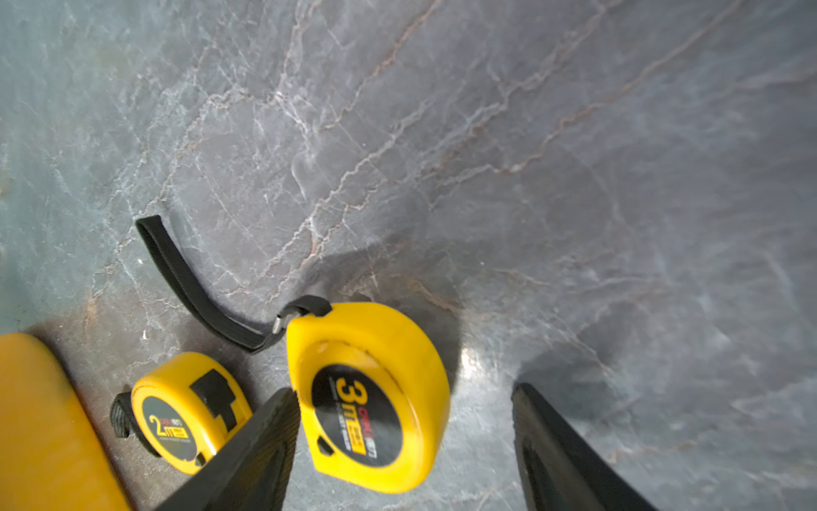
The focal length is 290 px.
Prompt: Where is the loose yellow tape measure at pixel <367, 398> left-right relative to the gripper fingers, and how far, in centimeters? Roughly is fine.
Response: Left 1 cm.

